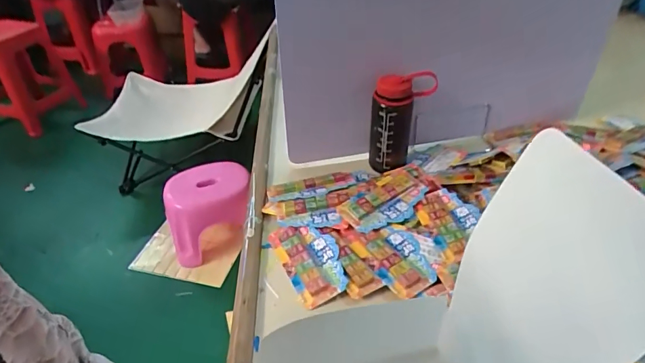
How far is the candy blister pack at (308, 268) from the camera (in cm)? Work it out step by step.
Edge pixels: (280, 227), (323, 304)
Real size ≈ 12.4 cm
Apparent size = √((323 − 280)² + (304 − 227)²) = 88 px
Focal length ≈ 430 px
Depth = focal length × real size / apparent size = 430 × 12.4 / 88 = 60.6 cm
